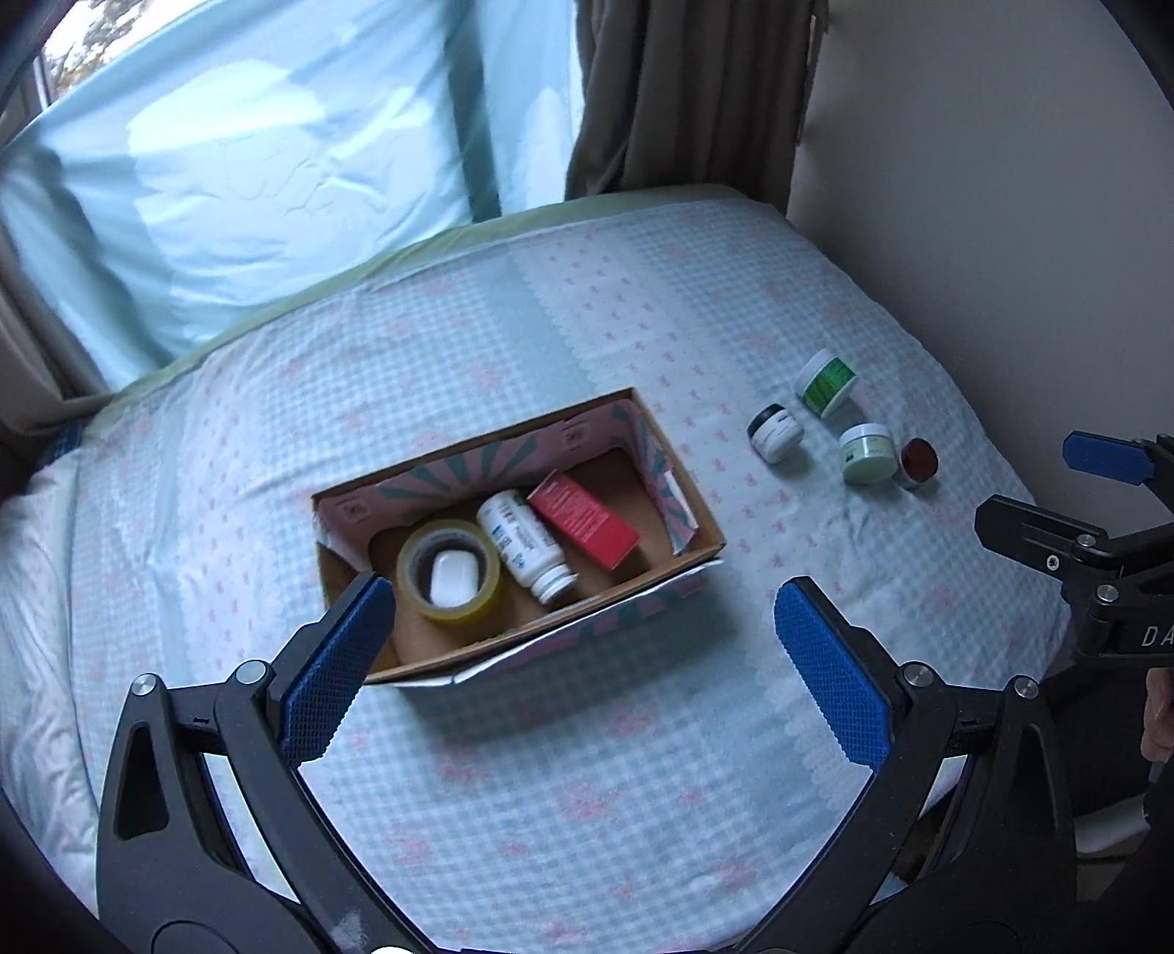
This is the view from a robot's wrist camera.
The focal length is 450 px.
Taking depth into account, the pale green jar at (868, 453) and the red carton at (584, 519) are 0.31 meters apart.
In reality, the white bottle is 0.05 meters wide.
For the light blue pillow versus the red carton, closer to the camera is the red carton.
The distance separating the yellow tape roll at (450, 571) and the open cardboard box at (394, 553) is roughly 0.07 meters.
